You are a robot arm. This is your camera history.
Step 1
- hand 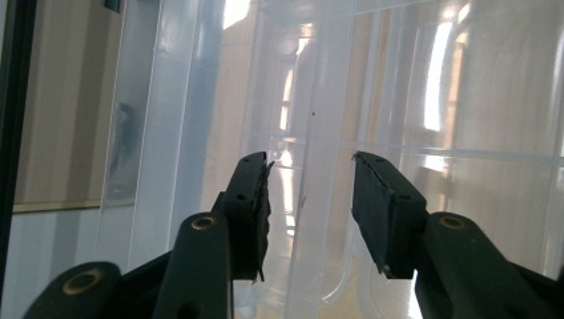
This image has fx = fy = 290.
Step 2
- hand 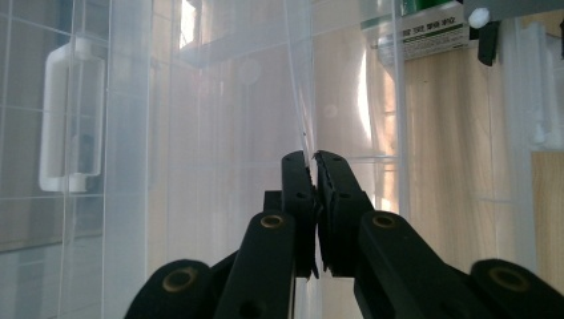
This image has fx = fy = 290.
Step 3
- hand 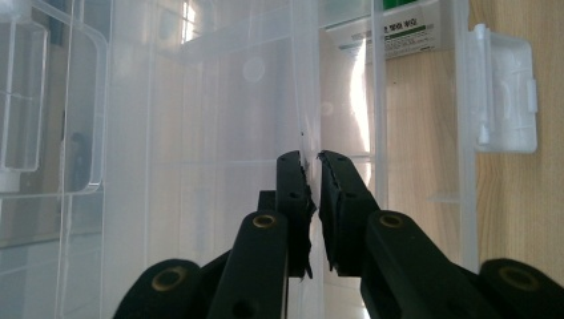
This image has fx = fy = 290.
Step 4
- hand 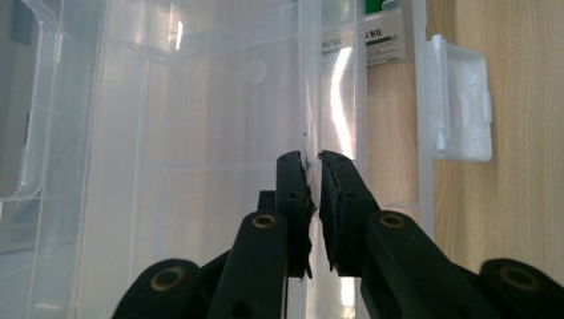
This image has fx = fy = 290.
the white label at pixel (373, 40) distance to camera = 21 centimeters.
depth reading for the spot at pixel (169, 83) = 24 centimeters.
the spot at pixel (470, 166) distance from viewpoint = 22 centimeters.
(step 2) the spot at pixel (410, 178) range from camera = 26 centimeters.
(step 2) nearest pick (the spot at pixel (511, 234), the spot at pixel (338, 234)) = The spot at pixel (338, 234).
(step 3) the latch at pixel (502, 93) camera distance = 17 centimeters.
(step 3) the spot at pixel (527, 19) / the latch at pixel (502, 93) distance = 10 centimeters.
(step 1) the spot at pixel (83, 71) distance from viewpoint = 109 centimeters.
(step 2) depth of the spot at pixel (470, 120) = 24 centimeters.
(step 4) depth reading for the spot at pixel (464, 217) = 22 centimeters.
